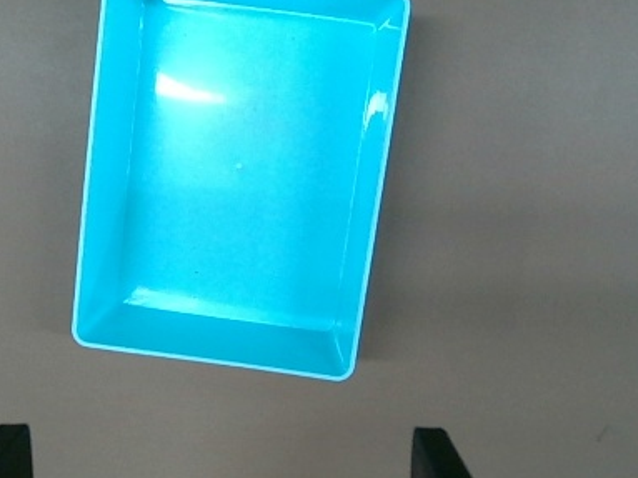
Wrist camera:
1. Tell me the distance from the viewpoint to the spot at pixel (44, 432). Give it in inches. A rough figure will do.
26
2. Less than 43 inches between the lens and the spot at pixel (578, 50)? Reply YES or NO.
YES
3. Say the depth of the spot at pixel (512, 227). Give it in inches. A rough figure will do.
25
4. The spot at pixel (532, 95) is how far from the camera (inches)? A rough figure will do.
24
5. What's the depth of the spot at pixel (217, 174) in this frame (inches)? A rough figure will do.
24
